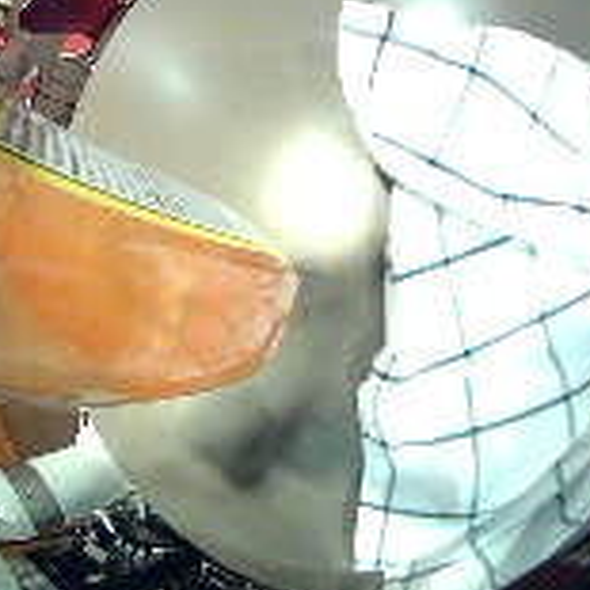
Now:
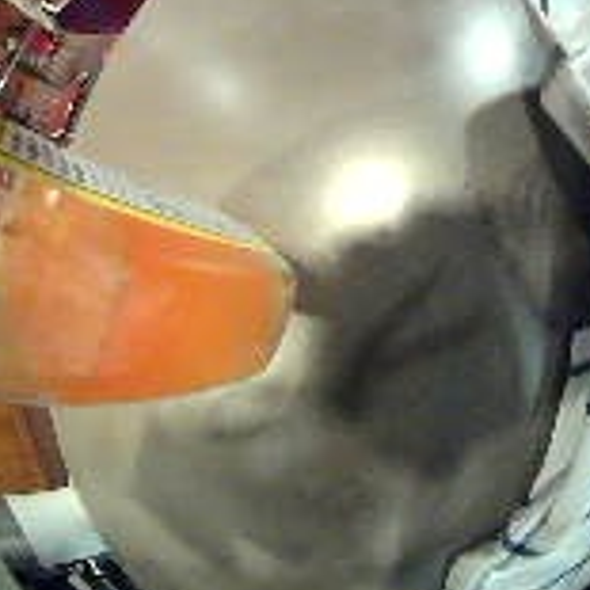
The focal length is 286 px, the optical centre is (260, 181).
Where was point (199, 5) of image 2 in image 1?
[166, 39]
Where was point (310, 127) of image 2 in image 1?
[242, 138]
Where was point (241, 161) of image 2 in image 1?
[203, 159]
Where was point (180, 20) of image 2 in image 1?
[151, 50]
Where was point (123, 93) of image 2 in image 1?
[107, 106]
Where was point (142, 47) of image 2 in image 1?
[119, 68]
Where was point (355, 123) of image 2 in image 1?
[267, 136]
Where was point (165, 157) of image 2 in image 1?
[150, 157]
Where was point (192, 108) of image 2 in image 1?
[167, 123]
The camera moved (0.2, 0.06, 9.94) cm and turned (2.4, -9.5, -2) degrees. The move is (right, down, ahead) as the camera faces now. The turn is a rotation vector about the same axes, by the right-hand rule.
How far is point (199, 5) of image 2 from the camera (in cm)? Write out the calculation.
In image 1: (166, 39)
Lens distortion: too large to triangulate
Depth ≈ 23.2 cm
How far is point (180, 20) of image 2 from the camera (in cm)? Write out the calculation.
In image 1: (151, 50)
Lens distortion: too large to triangulate
Depth ≈ 23.9 cm
